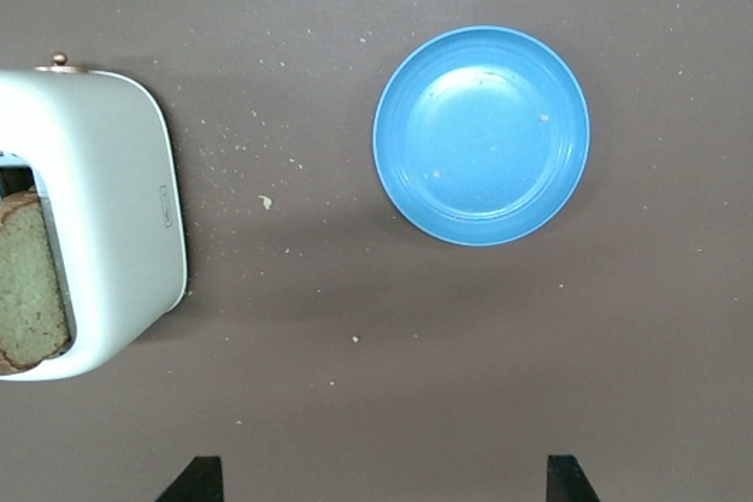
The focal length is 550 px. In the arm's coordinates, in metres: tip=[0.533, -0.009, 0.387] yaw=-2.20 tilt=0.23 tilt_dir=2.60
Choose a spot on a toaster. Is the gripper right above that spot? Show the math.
Toaster: at (119, 212)
Going straight down, the gripper lands at: (401, 201)
Gap right in the picture ≈ -0.209 m
Gap up in the picture ≈ 0.020 m
Picture right, in the arm's axes = (cos(yaw), sin(yaw)) = (cos(-2.20), sin(-2.20)) = (-0.589, -0.808)
Picture up, in the arm's axes = (-sin(yaw), cos(yaw)) = (0.808, -0.589)
Move = gap right × picture right + gap up × picture up = -0.209 × (-0.589, -0.808) + 0.020 × (0.808, -0.589) = (0.139, 0.157) m
Target = tip + move = (0.533, -0.009) + (0.139, 0.157) = (0.672, 0.148) m
Length of the move = √(0.139² + 0.157²) = 0.210 m
Lined up (within 0.02 m)? 0.210 ≥ 0.02, so no
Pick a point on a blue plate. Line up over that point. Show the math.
Blue plate: at (481, 135)
Going straight down, the gripper lands at: (401, 201)
Gap right in the picture ≈ 0.076 m
Gap up in the picture ≈ 0.058 m
Picture right, in the arm's axes = (cos(yaw), sin(yaw)) = (cos(-2.20), sin(-2.20)) = (-0.589, -0.808)
Picture up, in the arm's axes = (-sin(yaw), cos(yaw)) = (0.808, -0.589)
Move = gap right × picture right + gap up × picture up = 0.076 × (-0.589, -0.808) + 0.058 × (0.808, -0.589) = (0.002, -0.096) m
Target = tip + move = (0.533, -0.009) + (0.002, -0.096) = (0.535, -0.105) m
Length of the move = √(0.002² + (-0.096)²) = 0.096 m
Lined up before the move (within 0.02 m)? 0.096 ≥ 0.02, so no
